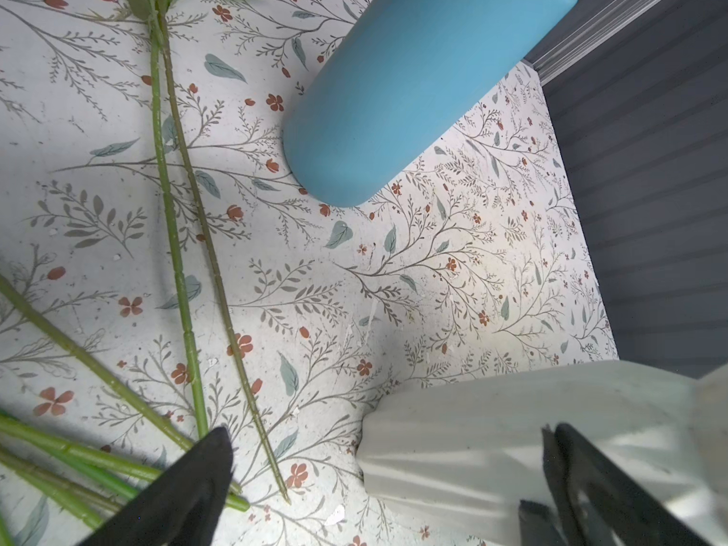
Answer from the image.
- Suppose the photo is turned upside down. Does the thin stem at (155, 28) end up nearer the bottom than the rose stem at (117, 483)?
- yes
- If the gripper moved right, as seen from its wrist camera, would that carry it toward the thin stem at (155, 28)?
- no
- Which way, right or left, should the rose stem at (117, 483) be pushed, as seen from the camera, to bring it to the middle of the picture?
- right
